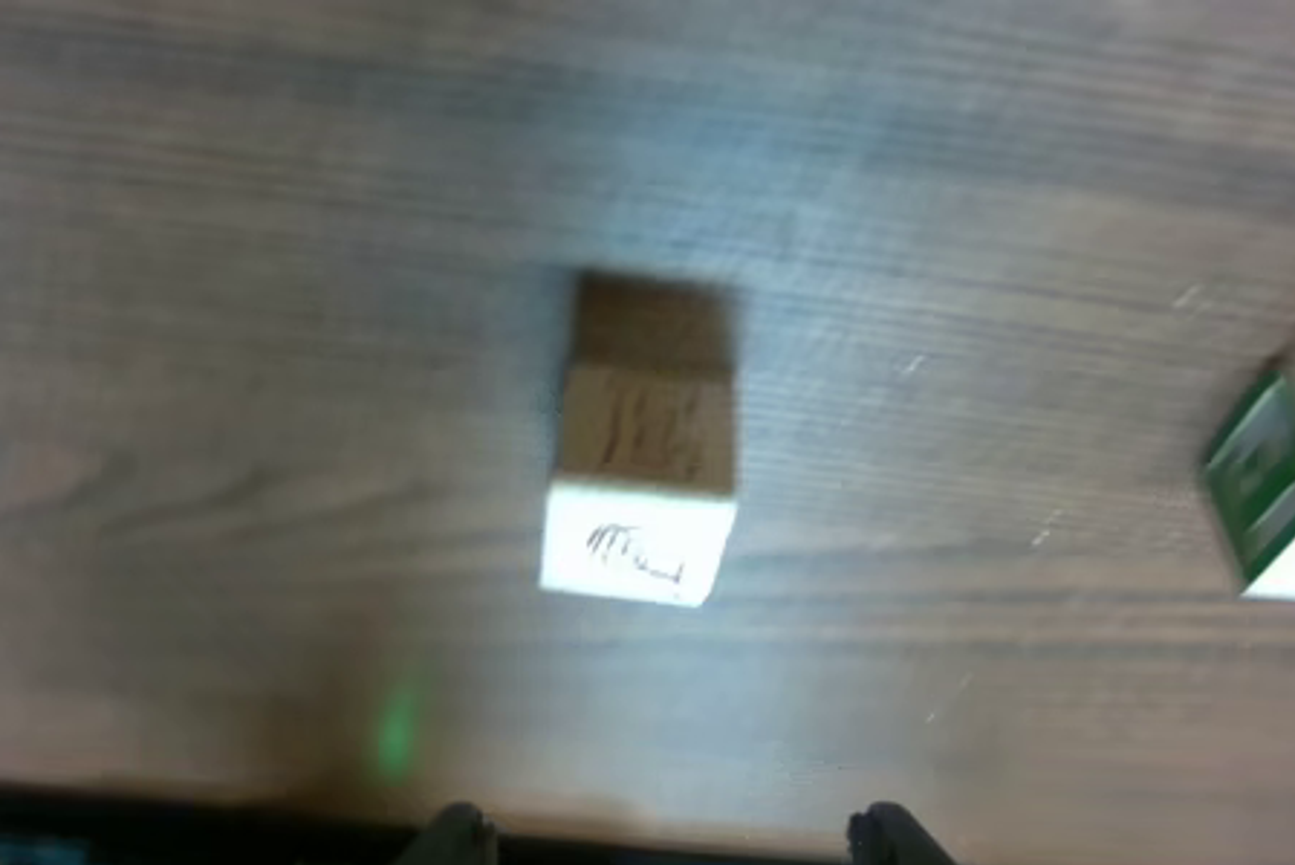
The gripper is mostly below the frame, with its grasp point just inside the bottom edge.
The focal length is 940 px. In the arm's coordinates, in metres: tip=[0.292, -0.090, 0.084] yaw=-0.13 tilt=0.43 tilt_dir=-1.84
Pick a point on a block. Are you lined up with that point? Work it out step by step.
Block: at (640, 496)
Spot straight below the gripper: (693, 295)
Gap right in the picture: about -0.007 m
Gap up in the picture: about -0.018 m
Picture right, in the arm's axes = (cos(yaw), sin(yaw)) = (cos(-0.13), sin(-0.13)) = (0.992, -0.130)
Picture up, in the arm's axes = (-sin(yaw), cos(yaw)) = (0.130, 0.992)
Move = gap right * picture right + gap up * picture up = -0.007 * (0.992, -0.130) + (-0.018) * (0.130, 0.992) = (-0.009, -0.017) m
Target = tip + move = (0.292, -0.090) + (-0.009, -0.017) = (0.283, -0.107) m
Distance to move = sqrt((-0.009)^2 + (-0.017)^2) = 0.019 m
Lined up (within 0.02 m)? 0.019 < 0.02, so yes
